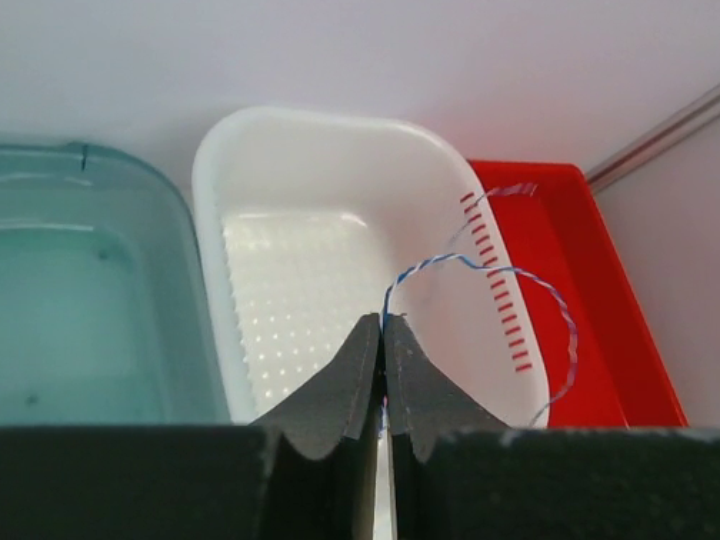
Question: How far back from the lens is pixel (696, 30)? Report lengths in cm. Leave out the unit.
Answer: 52.9

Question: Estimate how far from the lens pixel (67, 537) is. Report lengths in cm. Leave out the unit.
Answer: 3.0

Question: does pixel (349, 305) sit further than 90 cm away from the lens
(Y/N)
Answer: N

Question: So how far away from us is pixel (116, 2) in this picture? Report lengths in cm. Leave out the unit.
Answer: 34.5

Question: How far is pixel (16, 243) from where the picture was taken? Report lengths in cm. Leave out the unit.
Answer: 48.4

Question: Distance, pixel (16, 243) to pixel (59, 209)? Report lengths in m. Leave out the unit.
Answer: 0.045

